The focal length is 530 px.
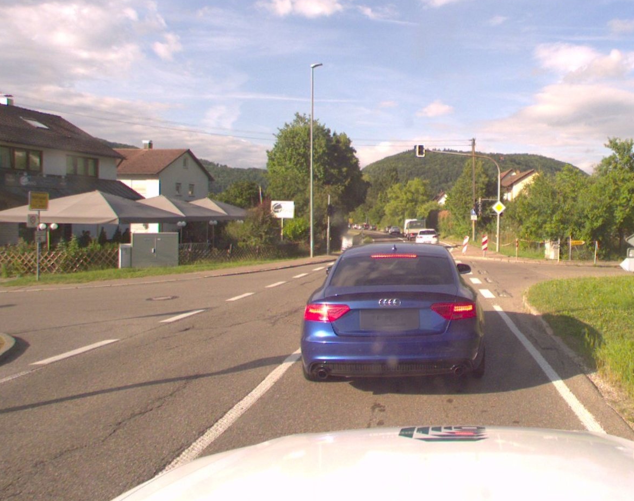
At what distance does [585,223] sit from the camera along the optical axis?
24598 mm

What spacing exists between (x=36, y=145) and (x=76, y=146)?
14.2 feet

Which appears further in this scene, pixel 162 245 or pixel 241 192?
pixel 241 192

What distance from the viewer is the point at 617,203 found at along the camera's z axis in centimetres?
2397

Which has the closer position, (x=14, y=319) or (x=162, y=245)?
(x=14, y=319)

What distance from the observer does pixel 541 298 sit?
31.9 ft

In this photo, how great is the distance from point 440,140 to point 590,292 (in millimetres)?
39372

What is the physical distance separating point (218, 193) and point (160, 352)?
126ft

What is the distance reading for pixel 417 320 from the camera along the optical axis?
15.6 feet

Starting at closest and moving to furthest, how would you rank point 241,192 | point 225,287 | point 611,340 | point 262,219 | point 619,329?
1. point 611,340
2. point 619,329
3. point 225,287
4. point 262,219
5. point 241,192

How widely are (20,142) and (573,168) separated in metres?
32.8

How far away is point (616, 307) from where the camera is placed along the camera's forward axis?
892 centimetres

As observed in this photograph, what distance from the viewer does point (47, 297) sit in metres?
18.0

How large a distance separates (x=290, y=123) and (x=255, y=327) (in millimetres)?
71809

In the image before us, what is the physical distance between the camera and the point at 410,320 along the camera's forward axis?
4752 mm

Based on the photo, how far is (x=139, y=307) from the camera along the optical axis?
1320cm

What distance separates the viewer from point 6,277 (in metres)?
25.2

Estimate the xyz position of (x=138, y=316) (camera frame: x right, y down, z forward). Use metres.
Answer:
(-3.30, 1.26, 11.51)

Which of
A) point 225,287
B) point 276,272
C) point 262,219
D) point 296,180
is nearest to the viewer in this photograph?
point 225,287

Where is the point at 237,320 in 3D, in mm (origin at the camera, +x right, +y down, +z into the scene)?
(-1280, 1220, 10144)

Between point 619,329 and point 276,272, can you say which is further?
point 276,272

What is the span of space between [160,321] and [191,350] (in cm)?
315

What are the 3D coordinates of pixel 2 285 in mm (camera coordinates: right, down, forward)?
(-10938, 1193, 22409)
